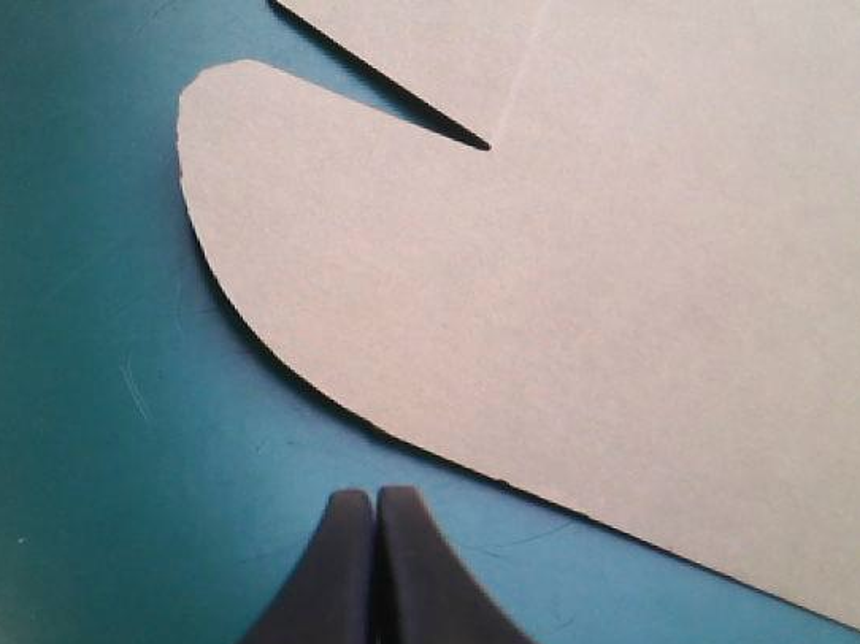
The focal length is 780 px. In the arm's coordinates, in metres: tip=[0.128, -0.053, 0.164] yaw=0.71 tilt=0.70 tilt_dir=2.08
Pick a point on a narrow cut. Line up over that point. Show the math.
Narrow cut: pixel (421, 119)
Where the gripper would land: (321, 573)
Error right in the picture ≈ 0.035 m
Error up in the picture ≈ 0.140 m
Picture right, in the arm's axes = (cos(yaw), sin(yaw)) = (cos(0.71), sin(0.71)) = (0.758, 0.652)
Picture up, in the arm's axes = (-sin(yaw), cos(yaw)) = (-0.652, 0.758)
Move = error right * picture right + error up * picture up = 0.035 * (0.758, 0.652) + 0.140 * (-0.652, 0.758) = (-0.065, 0.129) m
New position = tip + move = (0.128, -0.053) + (-0.065, 0.129) = (0.063, 0.076) m
Length of the move = sqrt((-0.065)^2 + 0.129^2) = 0.144 m
Lined up before moving (within 0.02 m)? 0.144 >= 0.02, so no
